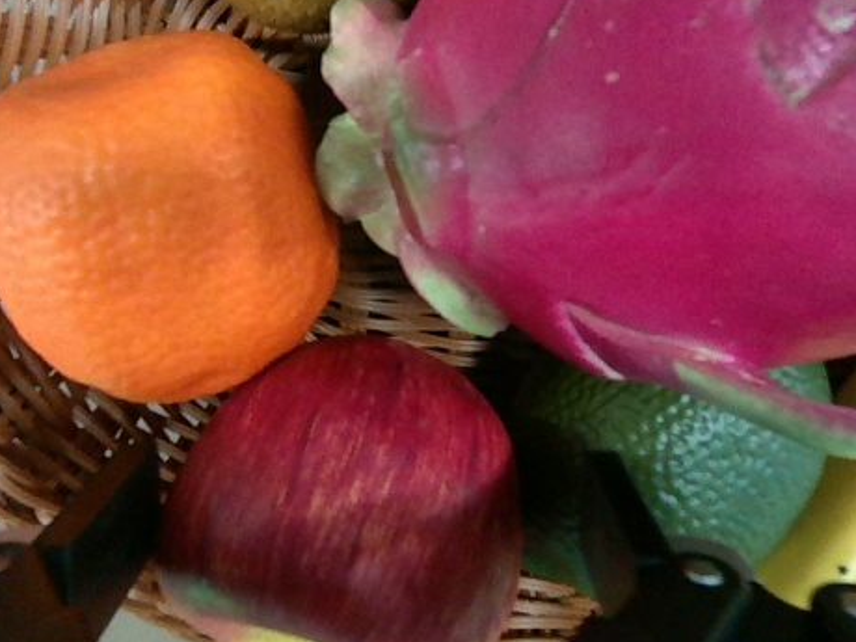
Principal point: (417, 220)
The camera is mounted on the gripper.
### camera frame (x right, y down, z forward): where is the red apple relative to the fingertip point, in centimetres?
(-0.2, -1.4, -4.2)

